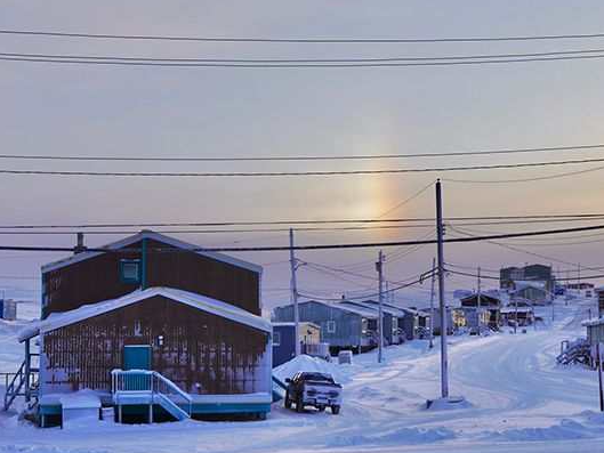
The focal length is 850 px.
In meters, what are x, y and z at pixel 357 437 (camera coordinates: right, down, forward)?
(1.73, 6.52, 26.36)

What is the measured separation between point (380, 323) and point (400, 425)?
46.6m

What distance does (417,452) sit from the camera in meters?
22.9

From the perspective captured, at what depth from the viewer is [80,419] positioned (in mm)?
30812

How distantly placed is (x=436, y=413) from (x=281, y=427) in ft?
22.9

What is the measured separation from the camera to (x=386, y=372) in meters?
61.8

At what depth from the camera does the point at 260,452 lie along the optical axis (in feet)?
79.8

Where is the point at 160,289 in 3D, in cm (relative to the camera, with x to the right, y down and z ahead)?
(-568, 253, 3481)

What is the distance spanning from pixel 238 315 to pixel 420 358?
42.9 metres

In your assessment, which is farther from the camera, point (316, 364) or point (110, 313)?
point (316, 364)

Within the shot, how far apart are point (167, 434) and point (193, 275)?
44.9ft

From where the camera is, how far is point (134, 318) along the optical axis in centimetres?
3421

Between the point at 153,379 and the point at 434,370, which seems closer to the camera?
the point at 153,379

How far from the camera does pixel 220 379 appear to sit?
34627 mm

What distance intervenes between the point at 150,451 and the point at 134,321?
979cm

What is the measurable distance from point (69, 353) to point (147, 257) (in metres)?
8.24

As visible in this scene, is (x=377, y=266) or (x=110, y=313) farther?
(x=377, y=266)

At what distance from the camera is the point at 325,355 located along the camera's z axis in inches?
2949

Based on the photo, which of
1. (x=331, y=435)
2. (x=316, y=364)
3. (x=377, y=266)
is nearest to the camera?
(x=331, y=435)

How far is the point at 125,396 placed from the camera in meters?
31.8

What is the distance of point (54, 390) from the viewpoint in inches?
1315

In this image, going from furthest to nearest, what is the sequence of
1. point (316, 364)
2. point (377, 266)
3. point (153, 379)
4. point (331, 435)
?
point (377, 266) → point (316, 364) → point (153, 379) → point (331, 435)

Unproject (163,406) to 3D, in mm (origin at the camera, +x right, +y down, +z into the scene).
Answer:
(-5151, 6751, 32355)
